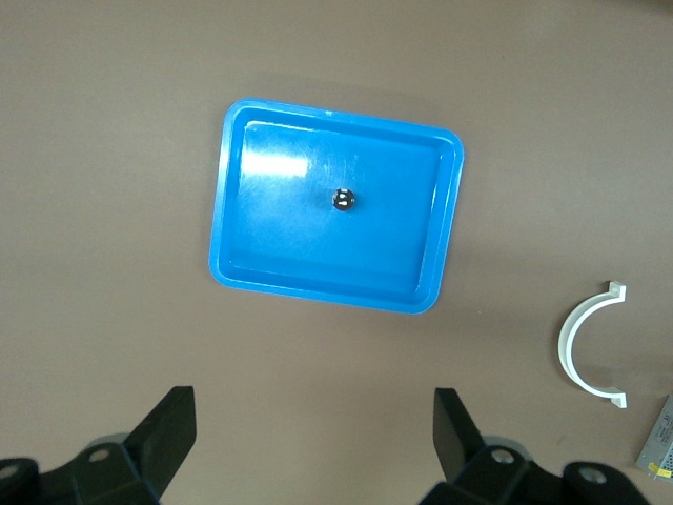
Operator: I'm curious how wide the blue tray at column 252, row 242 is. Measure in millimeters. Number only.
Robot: 336
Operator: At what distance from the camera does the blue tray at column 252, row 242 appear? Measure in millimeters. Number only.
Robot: 604
